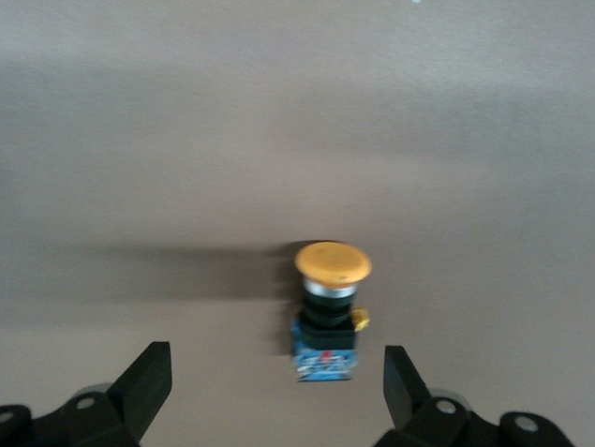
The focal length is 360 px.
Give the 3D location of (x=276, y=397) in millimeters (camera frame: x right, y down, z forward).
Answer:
(-14, 121, 250)

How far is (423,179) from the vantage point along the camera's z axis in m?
0.202

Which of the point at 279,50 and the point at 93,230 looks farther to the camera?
the point at 93,230

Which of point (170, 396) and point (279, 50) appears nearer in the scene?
point (279, 50)

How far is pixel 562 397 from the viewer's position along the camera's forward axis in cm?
27.3

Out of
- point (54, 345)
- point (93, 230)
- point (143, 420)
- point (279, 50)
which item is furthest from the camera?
point (54, 345)

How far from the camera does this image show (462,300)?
23.3 centimetres

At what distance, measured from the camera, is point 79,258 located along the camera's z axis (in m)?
0.202

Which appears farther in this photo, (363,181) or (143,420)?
(363,181)

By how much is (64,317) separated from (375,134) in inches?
8.17

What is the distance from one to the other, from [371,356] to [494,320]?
0.283 feet

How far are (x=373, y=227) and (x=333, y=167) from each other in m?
0.044

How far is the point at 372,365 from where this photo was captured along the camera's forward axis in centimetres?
24.7

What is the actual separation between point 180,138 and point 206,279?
8.2cm

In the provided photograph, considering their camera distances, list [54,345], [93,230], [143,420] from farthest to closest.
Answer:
[54,345] > [93,230] > [143,420]

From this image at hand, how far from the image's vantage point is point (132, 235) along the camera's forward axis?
0.655ft

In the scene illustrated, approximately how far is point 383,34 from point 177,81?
0.333 feet

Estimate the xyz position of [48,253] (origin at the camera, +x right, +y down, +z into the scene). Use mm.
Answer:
(-137, 16, 199)

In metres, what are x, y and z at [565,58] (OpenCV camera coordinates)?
(0.138, -0.085, 0.185)

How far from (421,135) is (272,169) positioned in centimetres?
8.1

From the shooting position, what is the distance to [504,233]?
21.8cm

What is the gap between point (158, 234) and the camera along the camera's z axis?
20.1 cm

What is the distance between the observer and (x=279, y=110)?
0.183 metres
